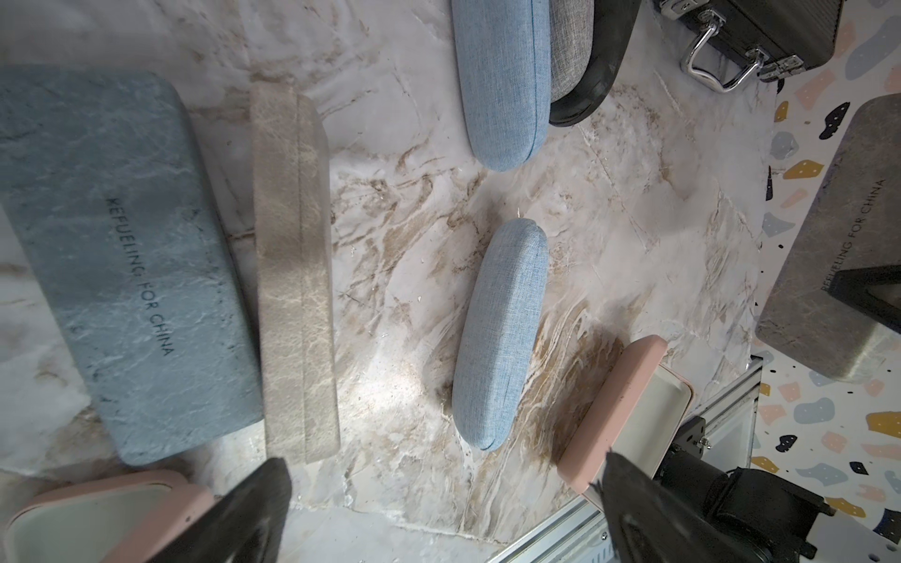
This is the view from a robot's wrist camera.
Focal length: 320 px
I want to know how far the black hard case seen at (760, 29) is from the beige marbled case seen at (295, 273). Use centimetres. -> 48.9 cm.
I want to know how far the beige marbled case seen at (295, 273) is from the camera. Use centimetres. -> 13.7 cm.
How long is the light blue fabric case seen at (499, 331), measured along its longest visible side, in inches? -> 6.1 in.
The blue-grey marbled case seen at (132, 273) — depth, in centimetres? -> 13.7 cm.
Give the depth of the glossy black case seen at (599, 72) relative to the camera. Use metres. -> 0.209 m.
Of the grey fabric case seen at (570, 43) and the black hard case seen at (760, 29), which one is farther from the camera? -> The black hard case.
